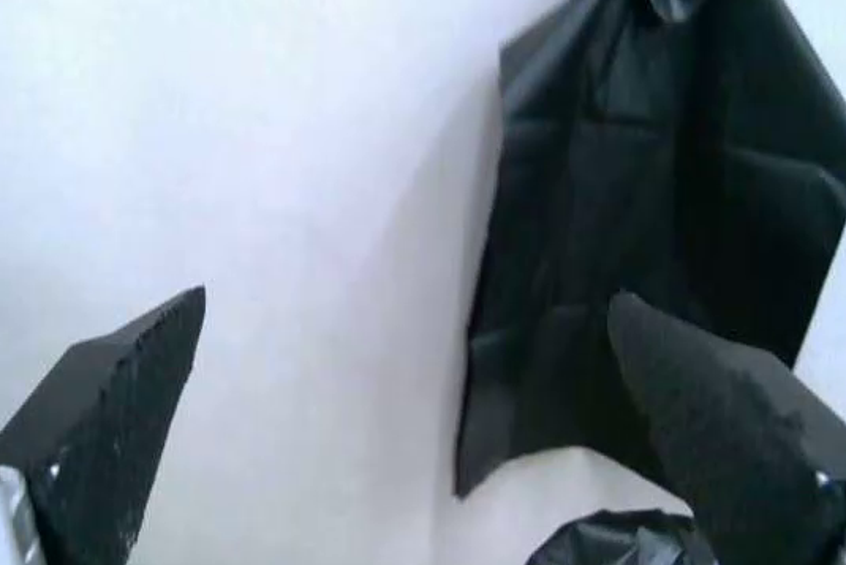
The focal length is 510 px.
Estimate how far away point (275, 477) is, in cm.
51.4
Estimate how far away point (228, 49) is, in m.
0.41
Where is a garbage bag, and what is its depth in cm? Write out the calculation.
Position in the image: (685, 146)
Endpoints: (495, 198), (836, 239)
Span in pixels = √((836 − 495)² + (239 − 198)²) = 343 px
Real span ≈ 25.3 cm
Depth = focal length × real span ÷ span in pixels = 510 × 25.3 ÷ 343 = 37.6 cm
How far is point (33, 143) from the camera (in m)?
0.42
